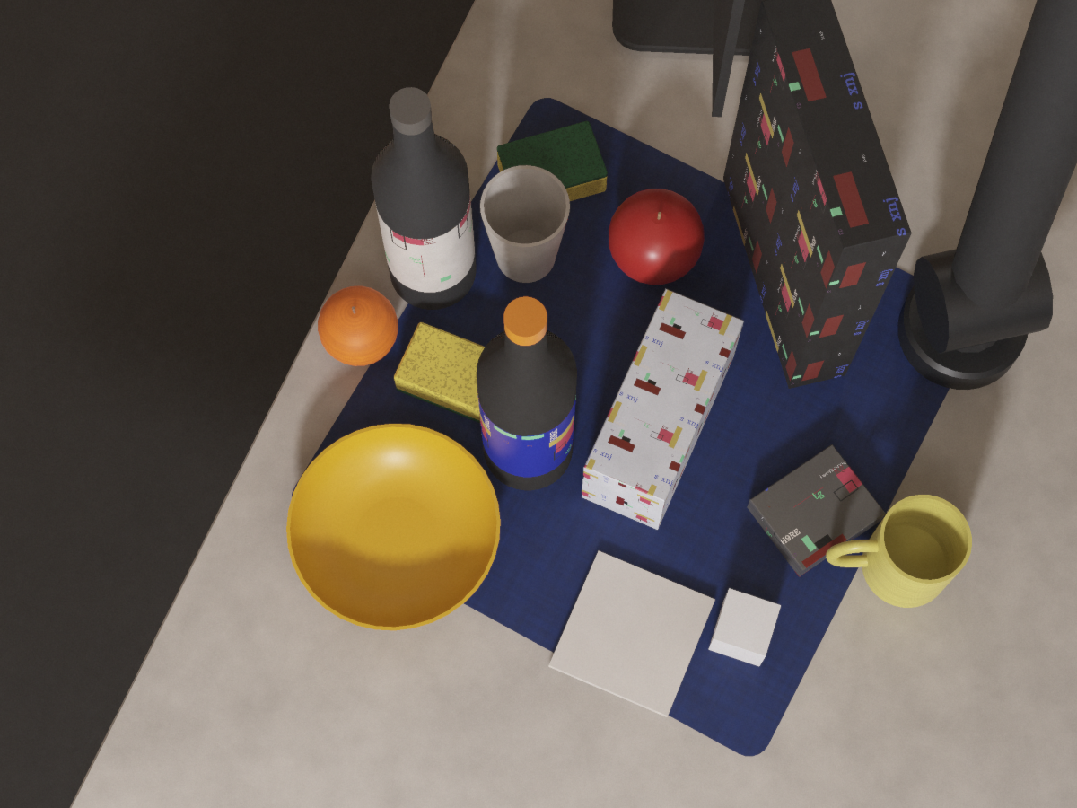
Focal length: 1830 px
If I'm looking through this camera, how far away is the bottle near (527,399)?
Close to 1.35 metres.
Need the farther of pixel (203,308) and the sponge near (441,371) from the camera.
Pixel (203,308), I'd say.
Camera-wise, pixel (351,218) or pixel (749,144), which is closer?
Pixel (749,144) is closer.
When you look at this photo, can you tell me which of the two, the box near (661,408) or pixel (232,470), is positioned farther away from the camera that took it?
Looks like pixel (232,470).
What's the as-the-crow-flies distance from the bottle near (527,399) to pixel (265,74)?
Roughly 1.27 metres in a straight line.
